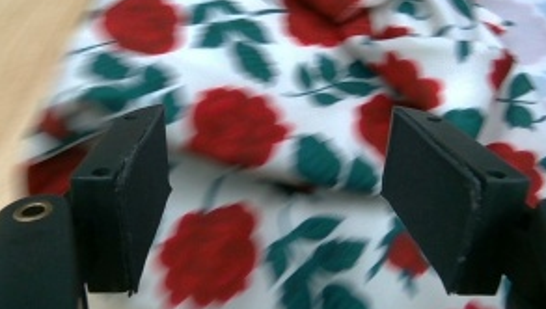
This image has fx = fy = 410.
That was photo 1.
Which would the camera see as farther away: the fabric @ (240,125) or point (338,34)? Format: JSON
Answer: {"result": "point (338,34)"}
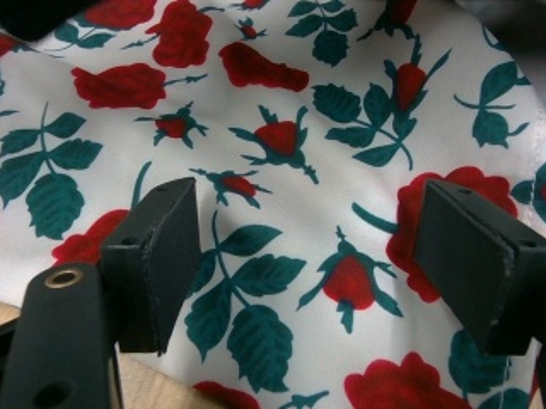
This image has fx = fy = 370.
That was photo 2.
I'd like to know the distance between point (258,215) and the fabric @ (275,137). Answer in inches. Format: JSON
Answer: {"result_in": 1.7}
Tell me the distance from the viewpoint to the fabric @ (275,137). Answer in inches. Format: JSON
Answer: {"result_in": 5.6}
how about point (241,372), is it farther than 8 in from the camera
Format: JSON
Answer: {"result": false}
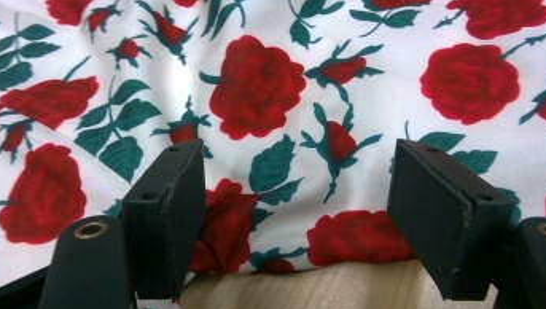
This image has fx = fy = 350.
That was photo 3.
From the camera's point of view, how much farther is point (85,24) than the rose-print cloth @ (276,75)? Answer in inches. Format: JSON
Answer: {"result_in": 1.2}
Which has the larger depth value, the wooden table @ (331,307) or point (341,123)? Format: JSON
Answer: {"result": "point (341,123)"}
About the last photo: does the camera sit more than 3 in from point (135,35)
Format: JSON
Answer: {"result": true}
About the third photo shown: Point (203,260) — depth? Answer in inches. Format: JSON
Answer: {"result_in": 3.7}
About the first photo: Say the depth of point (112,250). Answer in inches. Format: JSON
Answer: {"result_in": 2.9}
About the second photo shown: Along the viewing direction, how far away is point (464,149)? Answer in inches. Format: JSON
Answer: {"result_in": 4.8}
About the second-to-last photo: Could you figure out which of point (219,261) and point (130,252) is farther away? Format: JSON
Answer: {"result": "point (219,261)"}
